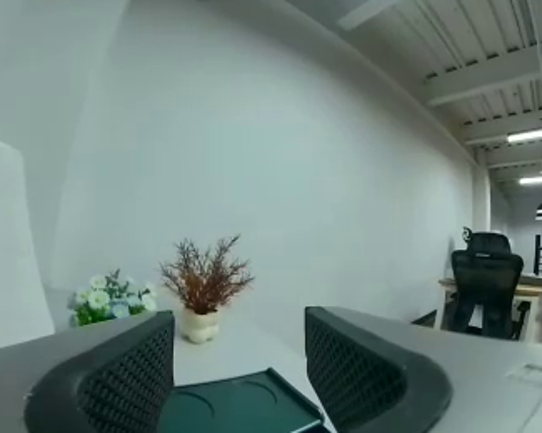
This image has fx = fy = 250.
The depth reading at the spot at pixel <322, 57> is 5 ft.
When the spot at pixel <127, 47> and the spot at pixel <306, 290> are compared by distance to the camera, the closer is the spot at pixel <127, 47>.
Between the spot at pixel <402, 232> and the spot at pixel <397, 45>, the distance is 6 ft.
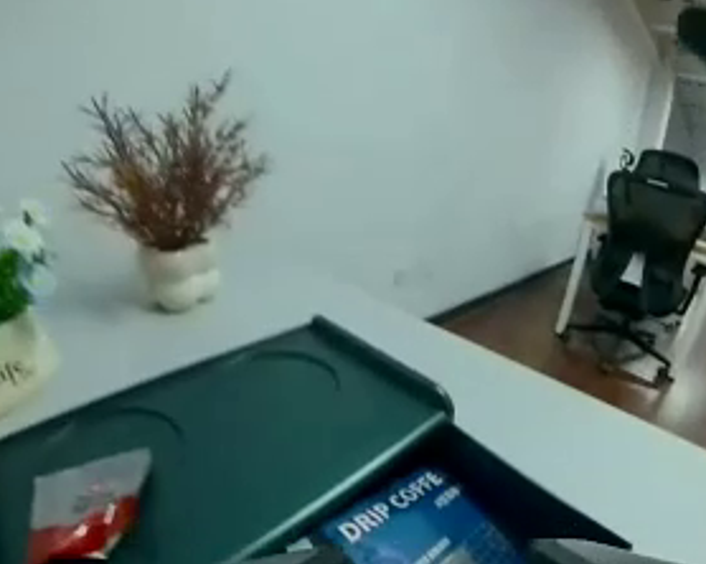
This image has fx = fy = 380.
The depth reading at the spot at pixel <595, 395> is 5 ft.
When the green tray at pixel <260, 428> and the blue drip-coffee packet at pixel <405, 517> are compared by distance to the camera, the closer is the blue drip-coffee packet.
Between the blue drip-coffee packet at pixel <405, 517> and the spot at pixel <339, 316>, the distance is 1 ft.
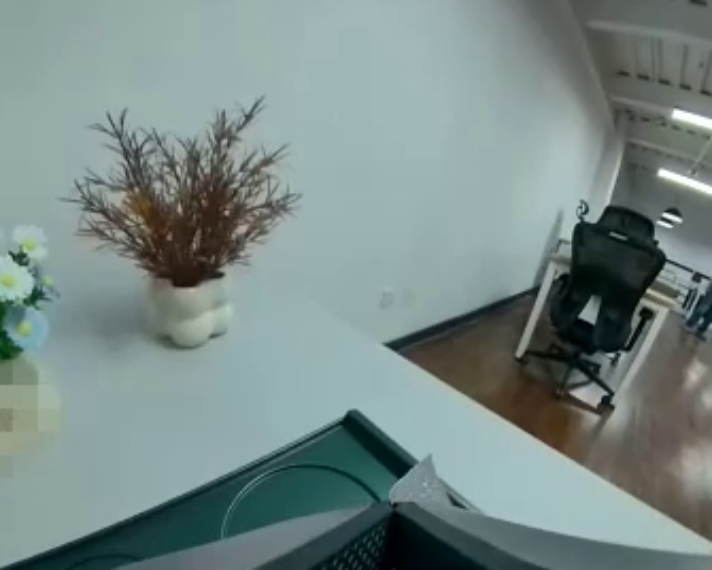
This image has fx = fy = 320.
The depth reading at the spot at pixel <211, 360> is 1 ft.
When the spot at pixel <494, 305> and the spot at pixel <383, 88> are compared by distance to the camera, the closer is the spot at pixel <383, 88>.
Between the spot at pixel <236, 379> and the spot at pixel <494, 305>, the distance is 9 ft.
